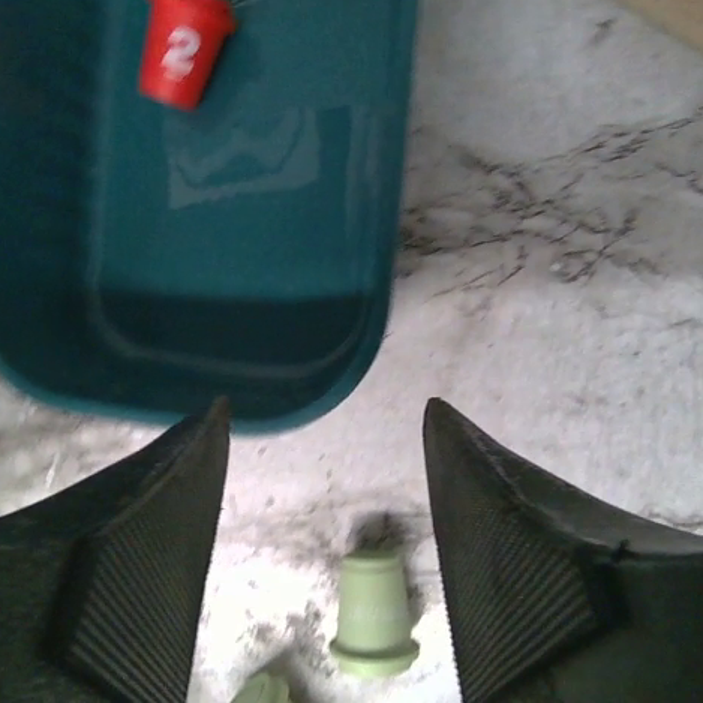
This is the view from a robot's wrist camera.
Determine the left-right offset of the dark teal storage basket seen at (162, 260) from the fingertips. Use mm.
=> left 73
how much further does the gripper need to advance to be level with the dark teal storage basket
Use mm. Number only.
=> 122
